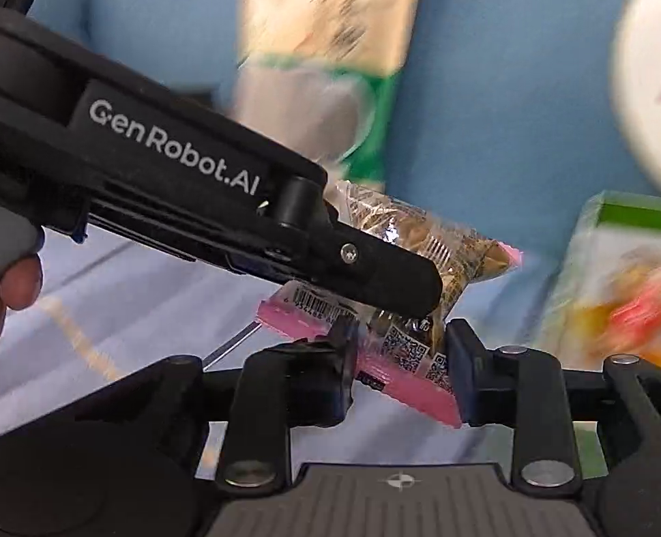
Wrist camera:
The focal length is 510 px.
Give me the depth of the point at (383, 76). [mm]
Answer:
The point at (383, 76) sits about 370 mm away.
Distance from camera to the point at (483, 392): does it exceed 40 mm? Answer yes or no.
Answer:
yes
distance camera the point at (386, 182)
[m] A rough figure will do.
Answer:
Close to 0.43 m.
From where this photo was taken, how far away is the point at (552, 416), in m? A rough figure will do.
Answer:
It's 0.07 m away.
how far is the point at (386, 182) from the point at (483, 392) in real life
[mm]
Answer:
Straight line: 354 mm.
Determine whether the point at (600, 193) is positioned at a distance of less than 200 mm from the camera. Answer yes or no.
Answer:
no
